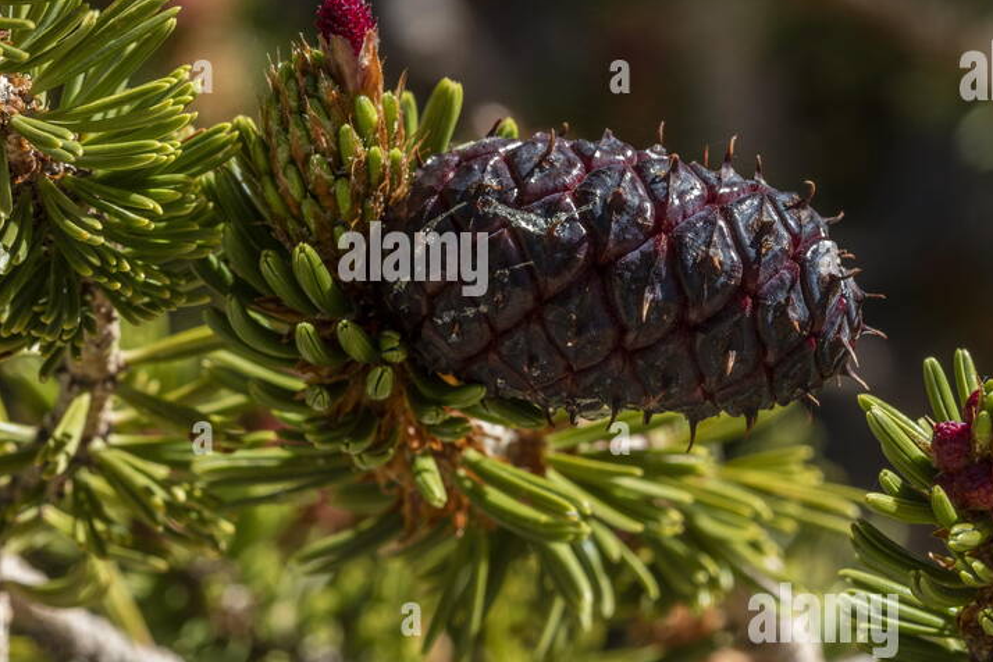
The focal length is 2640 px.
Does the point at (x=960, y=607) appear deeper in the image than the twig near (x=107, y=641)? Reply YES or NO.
NO
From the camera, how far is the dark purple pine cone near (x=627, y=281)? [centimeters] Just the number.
33.8
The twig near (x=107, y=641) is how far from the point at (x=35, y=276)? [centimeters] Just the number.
12.0
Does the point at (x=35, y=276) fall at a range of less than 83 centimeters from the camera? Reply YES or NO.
YES
